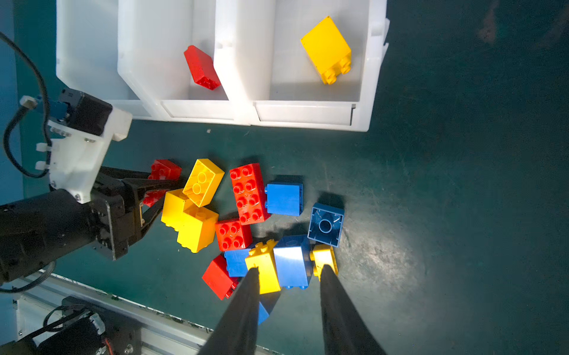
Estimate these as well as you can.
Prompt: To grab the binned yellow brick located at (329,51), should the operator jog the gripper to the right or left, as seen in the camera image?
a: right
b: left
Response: a

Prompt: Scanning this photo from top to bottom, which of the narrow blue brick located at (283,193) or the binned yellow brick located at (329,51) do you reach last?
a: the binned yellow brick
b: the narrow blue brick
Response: b

